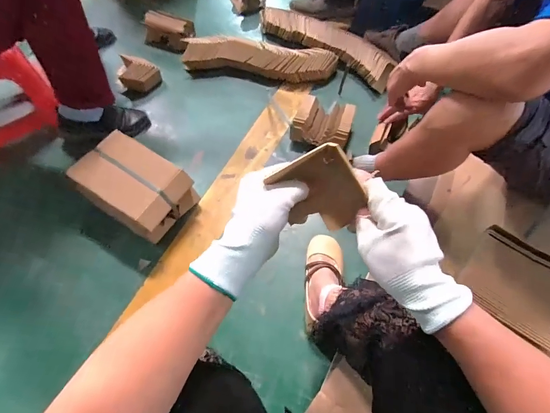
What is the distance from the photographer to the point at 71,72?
2.898 feet

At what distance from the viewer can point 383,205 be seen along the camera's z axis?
30.3cm

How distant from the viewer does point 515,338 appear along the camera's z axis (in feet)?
0.931

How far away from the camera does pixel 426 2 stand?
1.280m

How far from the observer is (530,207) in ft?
2.192

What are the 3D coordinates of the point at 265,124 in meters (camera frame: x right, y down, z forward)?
(-0.030, -0.265, 1.069)

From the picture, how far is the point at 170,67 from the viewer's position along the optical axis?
1.181m

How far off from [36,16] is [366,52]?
952 mm

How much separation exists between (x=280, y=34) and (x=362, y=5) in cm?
37.2

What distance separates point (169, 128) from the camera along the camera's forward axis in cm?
106.6

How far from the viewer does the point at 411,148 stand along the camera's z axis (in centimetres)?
61.0

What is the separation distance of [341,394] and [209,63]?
1059 mm

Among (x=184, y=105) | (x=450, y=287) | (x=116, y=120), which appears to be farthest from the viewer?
(x=184, y=105)

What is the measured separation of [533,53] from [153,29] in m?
1.264

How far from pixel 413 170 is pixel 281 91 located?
63.8 centimetres

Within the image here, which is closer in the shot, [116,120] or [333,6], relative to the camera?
[116,120]

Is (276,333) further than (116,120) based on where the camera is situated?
No

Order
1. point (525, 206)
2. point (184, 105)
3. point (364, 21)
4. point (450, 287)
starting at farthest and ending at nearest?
point (364, 21), point (184, 105), point (525, 206), point (450, 287)

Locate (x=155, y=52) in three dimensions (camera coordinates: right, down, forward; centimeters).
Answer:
(-41.9, -54.0, 117.2)

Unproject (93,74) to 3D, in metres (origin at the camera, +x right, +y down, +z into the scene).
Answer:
(-0.487, -0.354, 0.906)

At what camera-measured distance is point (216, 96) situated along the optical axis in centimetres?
114.2

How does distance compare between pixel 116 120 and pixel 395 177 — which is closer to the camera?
pixel 395 177

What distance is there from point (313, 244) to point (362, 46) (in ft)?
2.581
